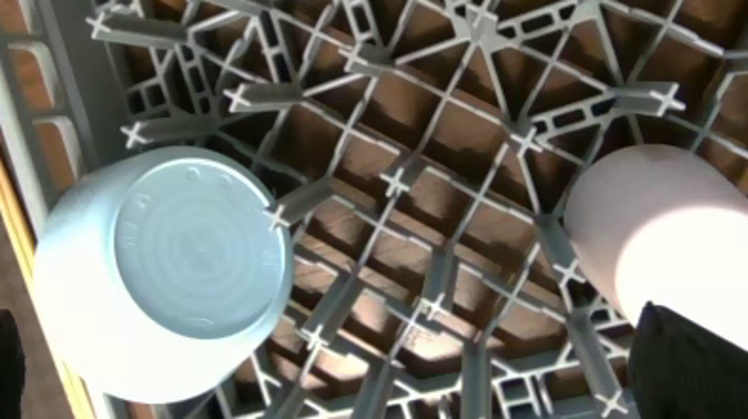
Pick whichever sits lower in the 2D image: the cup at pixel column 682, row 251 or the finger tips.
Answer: the finger tips
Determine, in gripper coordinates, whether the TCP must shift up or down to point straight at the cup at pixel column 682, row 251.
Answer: down
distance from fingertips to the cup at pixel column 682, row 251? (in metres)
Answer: 0.166 metres
